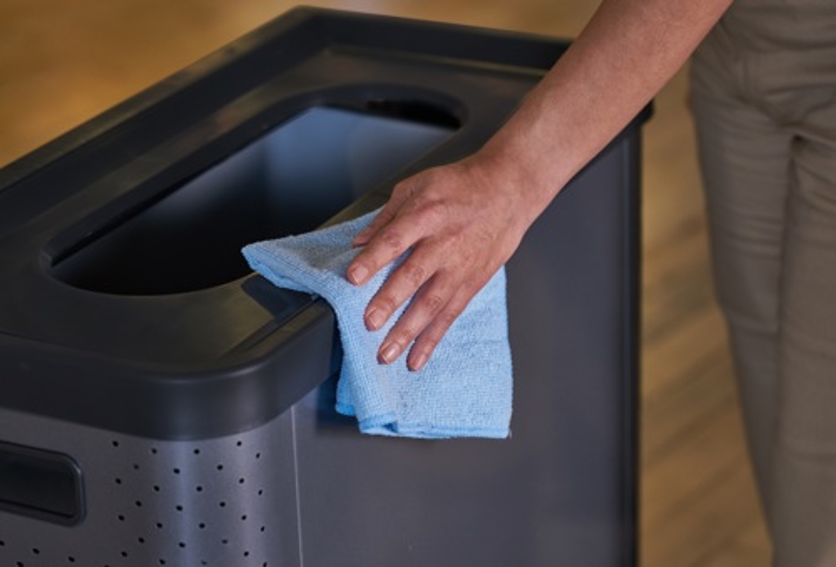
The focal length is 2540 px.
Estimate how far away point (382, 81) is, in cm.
234.3
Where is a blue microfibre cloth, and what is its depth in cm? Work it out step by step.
Pixel: (393, 387)
Endpoints: (256, 243), (507, 427)
Apparent size = sqrt((507 - 256)^2 + (427 - 243)^2) = 311 px
Physical size ≈ 24.0 cm
Depth = focal length * physical size / apparent size = 2540 * 24.0 / 311 = 196.0 cm
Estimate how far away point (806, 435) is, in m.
2.276
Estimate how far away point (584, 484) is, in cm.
242.4
